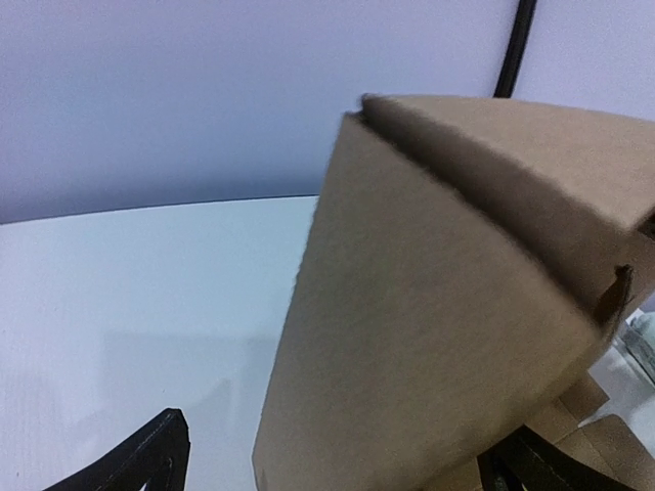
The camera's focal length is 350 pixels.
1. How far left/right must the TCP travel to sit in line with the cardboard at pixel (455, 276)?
1.8 cm right
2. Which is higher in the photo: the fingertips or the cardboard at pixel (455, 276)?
the cardboard at pixel (455, 276)
